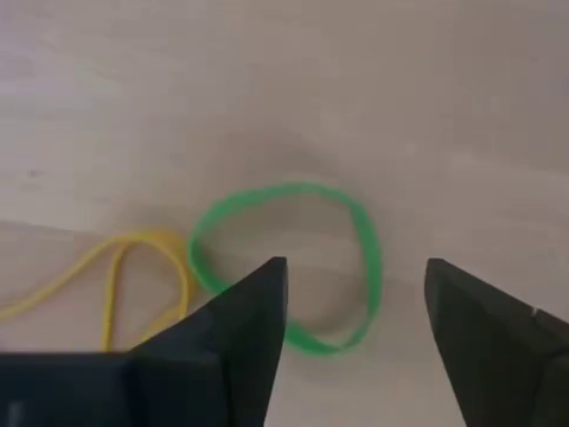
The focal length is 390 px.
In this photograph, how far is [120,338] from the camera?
120 mm

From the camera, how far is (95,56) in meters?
0.106

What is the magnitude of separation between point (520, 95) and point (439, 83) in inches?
1.06

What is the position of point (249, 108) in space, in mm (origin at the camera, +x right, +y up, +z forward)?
(-10, 30, 110)

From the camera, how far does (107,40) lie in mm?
106

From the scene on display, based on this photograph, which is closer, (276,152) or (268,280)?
(268,280)

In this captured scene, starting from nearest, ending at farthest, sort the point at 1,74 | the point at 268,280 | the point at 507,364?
the point at 507,364 → the point at 268,280 → the point at 1,74

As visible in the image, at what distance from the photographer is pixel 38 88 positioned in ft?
0.352

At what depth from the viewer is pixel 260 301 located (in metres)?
0.074

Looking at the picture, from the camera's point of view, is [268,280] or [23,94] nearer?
[268,280]

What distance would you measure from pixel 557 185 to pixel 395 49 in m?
0.069

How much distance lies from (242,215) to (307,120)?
33 millimetres

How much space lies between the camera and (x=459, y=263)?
4.71 inches

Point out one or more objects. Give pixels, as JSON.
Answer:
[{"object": "green band", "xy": [373, 262]}]

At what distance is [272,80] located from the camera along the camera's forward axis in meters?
0.109

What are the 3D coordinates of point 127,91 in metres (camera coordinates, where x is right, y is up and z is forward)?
(-0.042, 0.033, 0.108)

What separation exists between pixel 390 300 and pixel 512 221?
0.047 metres

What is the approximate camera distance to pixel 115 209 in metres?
0.113
